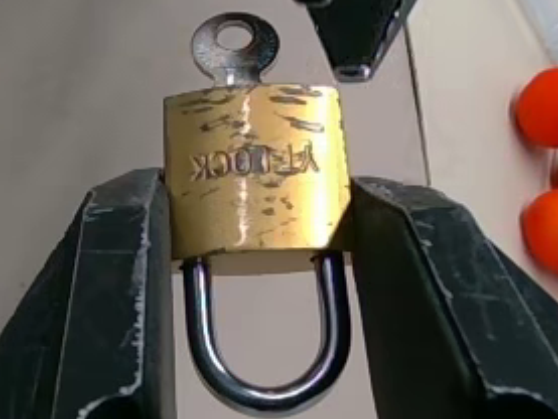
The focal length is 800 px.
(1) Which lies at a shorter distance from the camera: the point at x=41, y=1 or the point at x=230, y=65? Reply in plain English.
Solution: Weighing the point at x=41, y=1 against the point at x=230, y=65 for camera distance, the nearer is the point at x=230, y=65.
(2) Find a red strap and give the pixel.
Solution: No red strap in view, so I can't say.
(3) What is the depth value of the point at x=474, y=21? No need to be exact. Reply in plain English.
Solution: The distance between the lens and the point at x=474, y=21 is 457 millimetres.
